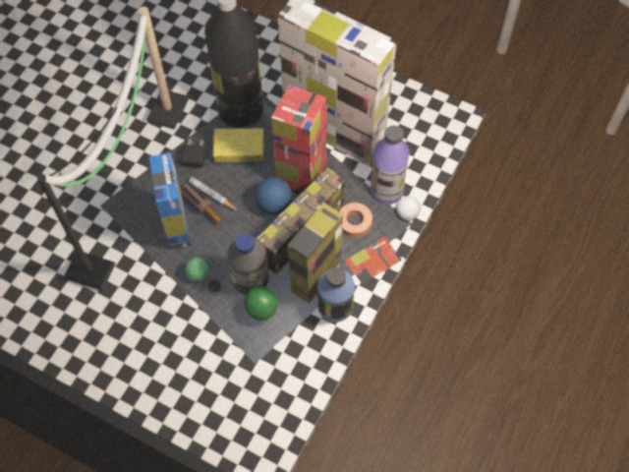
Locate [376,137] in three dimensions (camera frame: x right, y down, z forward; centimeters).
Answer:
(11.1, -17.6, 166.8)

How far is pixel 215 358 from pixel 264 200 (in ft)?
0.940

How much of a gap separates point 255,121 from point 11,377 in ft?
2.088

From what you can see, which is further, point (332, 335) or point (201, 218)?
point (201, 218)

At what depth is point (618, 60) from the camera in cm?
261.1

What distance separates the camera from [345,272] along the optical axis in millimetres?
1527

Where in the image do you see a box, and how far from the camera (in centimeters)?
(314,251), 145.7 centimeters

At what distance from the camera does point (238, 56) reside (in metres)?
1.582

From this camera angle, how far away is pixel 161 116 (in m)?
1.765

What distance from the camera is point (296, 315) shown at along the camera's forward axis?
159.6 cm

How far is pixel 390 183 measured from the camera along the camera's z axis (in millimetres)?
1623

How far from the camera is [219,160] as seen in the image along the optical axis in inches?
67.84

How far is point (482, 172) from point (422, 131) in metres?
0.724

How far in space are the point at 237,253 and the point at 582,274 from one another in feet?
3.677

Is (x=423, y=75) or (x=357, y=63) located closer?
(x=357, y=63)

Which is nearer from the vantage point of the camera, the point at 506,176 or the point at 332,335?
the point at 332,335

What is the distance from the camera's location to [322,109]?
5.023 feet

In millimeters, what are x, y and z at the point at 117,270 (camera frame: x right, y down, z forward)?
(-344, 61, 1636)
